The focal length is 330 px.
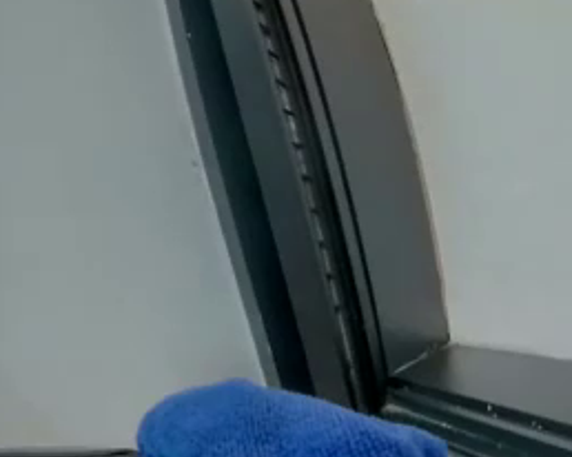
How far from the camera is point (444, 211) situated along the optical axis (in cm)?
18.7

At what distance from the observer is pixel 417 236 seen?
0.625ft

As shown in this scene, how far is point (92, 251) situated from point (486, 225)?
0.227 m

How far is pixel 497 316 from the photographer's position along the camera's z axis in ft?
0.523

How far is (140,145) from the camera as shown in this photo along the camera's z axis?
225 millimetres

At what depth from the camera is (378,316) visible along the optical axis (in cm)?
16.8

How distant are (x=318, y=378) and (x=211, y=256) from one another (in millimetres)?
113

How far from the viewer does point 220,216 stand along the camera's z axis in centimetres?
23.1

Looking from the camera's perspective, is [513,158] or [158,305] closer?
[513,158]

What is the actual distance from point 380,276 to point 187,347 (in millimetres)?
135

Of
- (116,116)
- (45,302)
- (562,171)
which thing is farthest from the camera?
(116,116)

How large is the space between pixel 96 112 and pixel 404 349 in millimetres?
244

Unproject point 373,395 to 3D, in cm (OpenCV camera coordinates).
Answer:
(4.6, 8.5, 15.5)

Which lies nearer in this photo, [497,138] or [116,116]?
[497,138]

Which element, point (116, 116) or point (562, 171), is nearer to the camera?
point (562, 171)

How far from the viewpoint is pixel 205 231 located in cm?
23.2

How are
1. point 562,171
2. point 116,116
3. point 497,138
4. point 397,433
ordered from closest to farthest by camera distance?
point 397,433 < point 562,171 < point 497,138 < point 116,116

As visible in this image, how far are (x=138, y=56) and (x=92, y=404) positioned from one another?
23.8 cm

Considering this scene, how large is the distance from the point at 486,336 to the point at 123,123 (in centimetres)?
26.2

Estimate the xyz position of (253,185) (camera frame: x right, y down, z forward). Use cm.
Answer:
(-1.9, -2.6, 20.9)

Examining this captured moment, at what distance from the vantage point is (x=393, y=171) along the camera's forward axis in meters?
0.190

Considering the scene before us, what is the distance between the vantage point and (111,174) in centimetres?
21.4

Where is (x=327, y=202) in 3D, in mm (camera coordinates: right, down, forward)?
(19, -12, 164)
